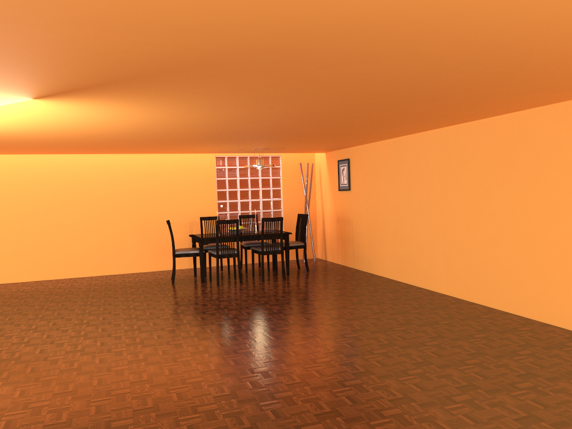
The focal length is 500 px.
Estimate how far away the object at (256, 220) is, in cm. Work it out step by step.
Edge pixels: (255, 210), (256, 232)
Physical span ≈ 29.7 cm
Apparent span = √((256 − 255)² + (232 − 210)²) = 22 px
Distance from the camera = focal length × physical span ÷ apparent span = 500 × 29.7 ÷ 22 = 675.0 cm
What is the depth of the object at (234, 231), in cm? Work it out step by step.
Edge pixels: (221, 232), (249, 231)
Physical span ≈ 37.4 cm
Apparent span = √((249 − 221)² + (232 − 231)²) = 28 px
Distance from the camera = focal length × physical span ÷ apparent span = 500 × 37.4 ÷ 28 = 667.9 cm
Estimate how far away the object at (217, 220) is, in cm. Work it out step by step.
Edge pixels: (218, 213), (215, 234)
Physical span ≈ 28.7 cm
Apparent span = √((218 − 215)² + (234 − 213)²) = 21 px
Distance from the camera = focal length × physical span ÷ apparent span = 500 × 28.7 ÷ 21 = 683.3 cm
